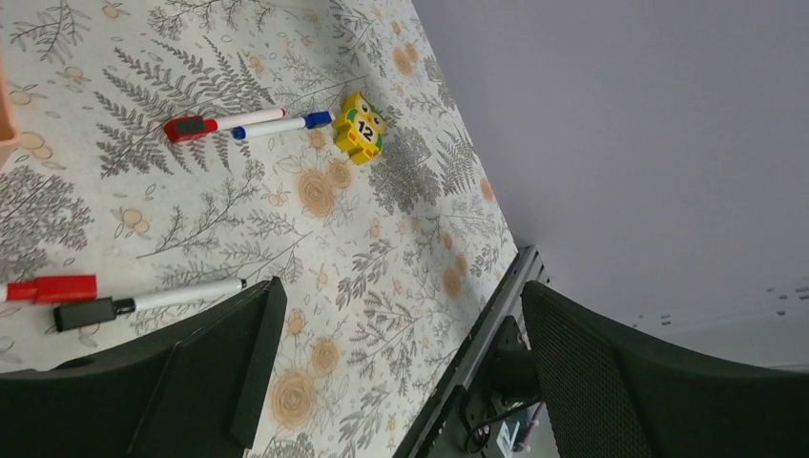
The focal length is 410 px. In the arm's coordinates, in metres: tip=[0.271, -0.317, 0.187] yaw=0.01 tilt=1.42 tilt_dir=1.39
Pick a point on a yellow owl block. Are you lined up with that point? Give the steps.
Yellow owl block: at (360, 124)
Going straight down, the gripper lands at: (179, 343)
Error right in the image ≈ 0.113 m
Error up in the image ≈ 0.235 m
Image right, in the arm's axes = (cos(yaw), sin(yaw)) = (cos(0.01), sin(0.01)) = (1.000, 0.010)
Image up, in the arm's axes = (-sin(yaw), cos(yaw)) = (-0.010, 1.000)
Move = error right × image right + error up × image up = 0.113 × (1.000, 0.010) + 0.235 × (-0.010, 1.000) = (0.111, 0.236) m
New position = tip + move = (0.271, -0.317) + (0.111, 0.236) = (0.382, -0.081) m
Length of the move = √(0.111² + 0.236²) = 0.261 m
Lined up (within 0.02 m)? 0.261 ≥ 0.02, so no
